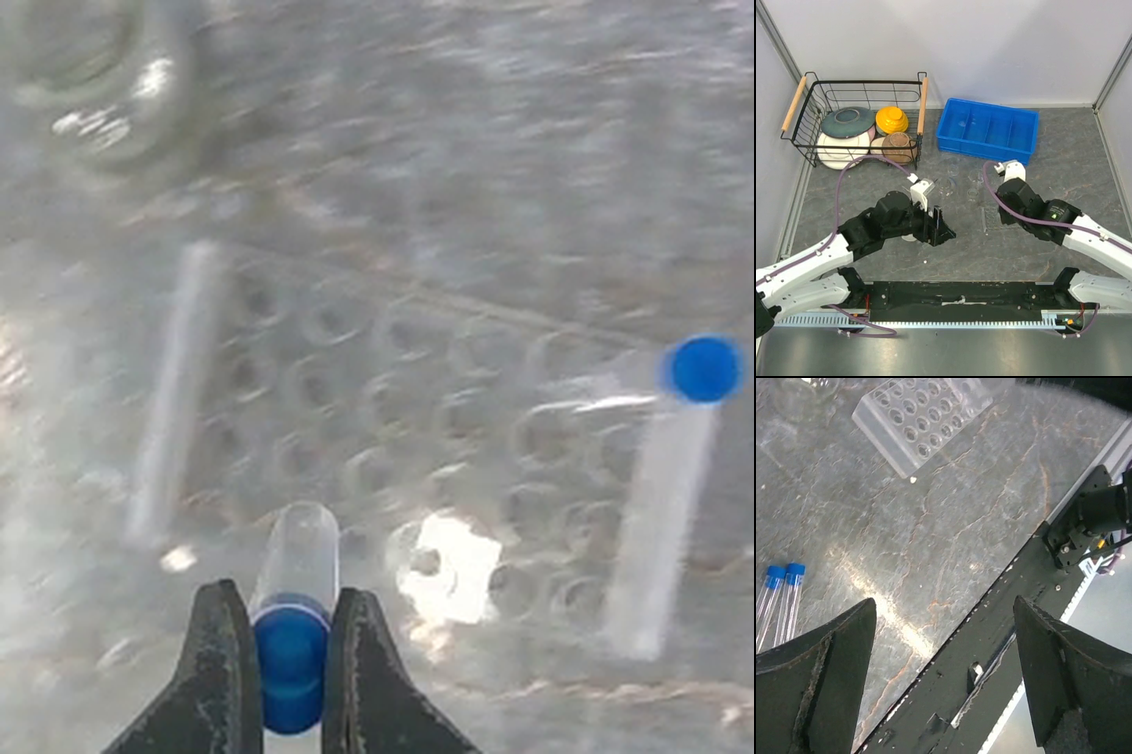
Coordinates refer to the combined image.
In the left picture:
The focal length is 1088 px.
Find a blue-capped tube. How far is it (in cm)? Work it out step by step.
Pixel: (664, 475)
Edge pixels: (630, 485), (697, 504)
Span in pixels = √((697 − 630)² + (504 − 485)²) = 70 px
Real span ≈ 1.9 cm
Depth = focal length × real span ÷ span in pixels = 1088 × 1.9 ÷ 70 = 29.5 cm
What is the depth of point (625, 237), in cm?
29.1
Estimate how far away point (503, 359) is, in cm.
29.3
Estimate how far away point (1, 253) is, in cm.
29.3
